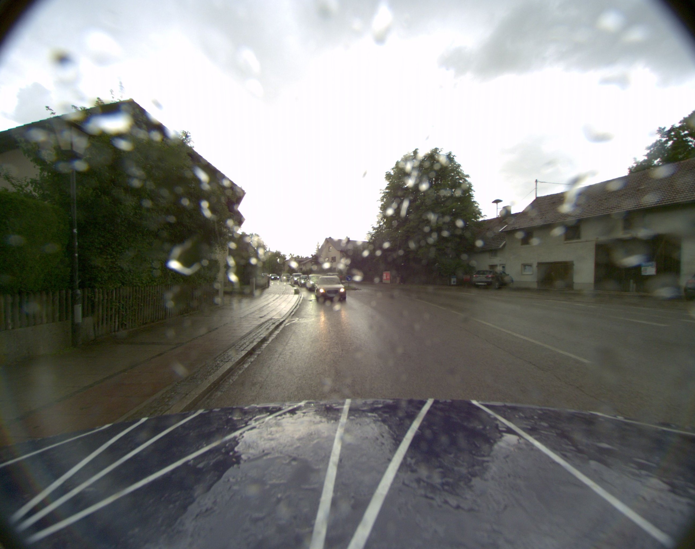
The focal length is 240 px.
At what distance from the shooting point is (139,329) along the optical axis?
620 cm

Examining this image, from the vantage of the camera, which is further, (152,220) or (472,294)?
(472,294)

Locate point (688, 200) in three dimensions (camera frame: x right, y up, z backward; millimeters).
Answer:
(18647, 4232, -13396)

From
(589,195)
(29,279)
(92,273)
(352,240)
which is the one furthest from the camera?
(352,240)

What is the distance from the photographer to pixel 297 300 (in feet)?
50.4

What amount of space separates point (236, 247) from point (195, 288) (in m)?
2.24

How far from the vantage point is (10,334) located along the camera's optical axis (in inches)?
149

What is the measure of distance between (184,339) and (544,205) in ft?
96.5

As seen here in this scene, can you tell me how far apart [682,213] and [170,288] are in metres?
25.8

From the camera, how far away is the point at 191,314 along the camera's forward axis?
856 cm

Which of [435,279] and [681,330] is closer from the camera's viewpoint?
[681,330]

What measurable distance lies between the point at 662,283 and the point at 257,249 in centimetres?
6391

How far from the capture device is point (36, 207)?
16.0 ft

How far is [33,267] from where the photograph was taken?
13.0 ft

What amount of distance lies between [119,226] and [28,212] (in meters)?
1.57

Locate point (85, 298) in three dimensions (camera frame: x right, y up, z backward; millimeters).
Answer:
(-5308, -426, -4912)

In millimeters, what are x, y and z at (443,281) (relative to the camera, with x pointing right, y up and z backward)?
(9341, -382, -24047)

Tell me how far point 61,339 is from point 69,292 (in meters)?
0.88

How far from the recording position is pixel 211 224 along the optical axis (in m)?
7.94

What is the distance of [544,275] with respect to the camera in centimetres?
2022

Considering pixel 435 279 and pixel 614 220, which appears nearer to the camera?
pixel 614 220

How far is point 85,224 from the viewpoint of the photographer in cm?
492

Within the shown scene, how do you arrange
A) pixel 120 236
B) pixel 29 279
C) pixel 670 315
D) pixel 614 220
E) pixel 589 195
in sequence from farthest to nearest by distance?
pixel 589 195, pixel 614 220, pixel 670 315, pixel 120 236, pixel 29 279
